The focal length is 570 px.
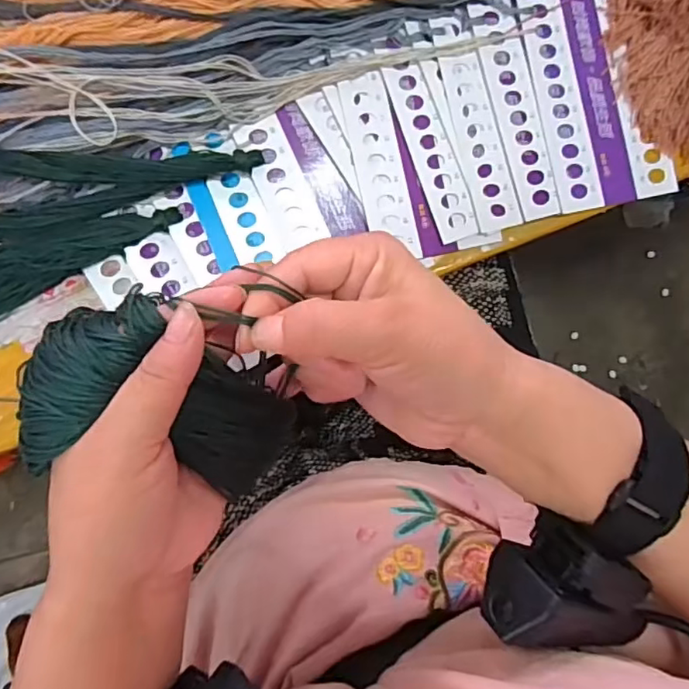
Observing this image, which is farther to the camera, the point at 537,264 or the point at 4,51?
the point at 537,264

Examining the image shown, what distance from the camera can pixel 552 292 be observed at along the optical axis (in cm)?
97.6

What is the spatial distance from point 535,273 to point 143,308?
87.2 cm

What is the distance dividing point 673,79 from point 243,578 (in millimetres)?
405

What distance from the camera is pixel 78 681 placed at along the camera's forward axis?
21.3cm

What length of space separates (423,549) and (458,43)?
306 millimetres

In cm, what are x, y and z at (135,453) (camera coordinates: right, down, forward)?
(-6.8, 3.3, 19.2)

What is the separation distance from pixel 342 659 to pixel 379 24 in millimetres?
357

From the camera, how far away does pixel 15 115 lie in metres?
0.319

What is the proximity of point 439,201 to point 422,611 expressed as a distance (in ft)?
0.758

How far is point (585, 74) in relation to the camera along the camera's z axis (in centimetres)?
35.8

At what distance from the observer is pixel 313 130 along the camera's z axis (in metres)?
0.348

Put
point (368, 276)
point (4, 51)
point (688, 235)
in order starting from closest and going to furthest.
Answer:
point (368, 276) < point (4, 51) < point (688, 235)

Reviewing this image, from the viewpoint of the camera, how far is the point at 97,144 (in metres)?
0.325

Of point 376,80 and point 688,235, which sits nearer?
point 376,80

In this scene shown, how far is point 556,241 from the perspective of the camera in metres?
0.949

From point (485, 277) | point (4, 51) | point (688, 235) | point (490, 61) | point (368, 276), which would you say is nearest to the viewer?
point (368, 276)

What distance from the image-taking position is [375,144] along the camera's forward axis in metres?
0.353

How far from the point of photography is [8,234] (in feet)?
1.114

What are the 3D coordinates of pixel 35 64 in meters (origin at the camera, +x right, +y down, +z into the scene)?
(-0.179, -0.164, 0.311)

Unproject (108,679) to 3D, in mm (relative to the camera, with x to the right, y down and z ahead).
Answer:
(-84, 115, 219)

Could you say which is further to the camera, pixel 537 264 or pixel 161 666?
pixel 537 264

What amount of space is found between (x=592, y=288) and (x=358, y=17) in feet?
2.488
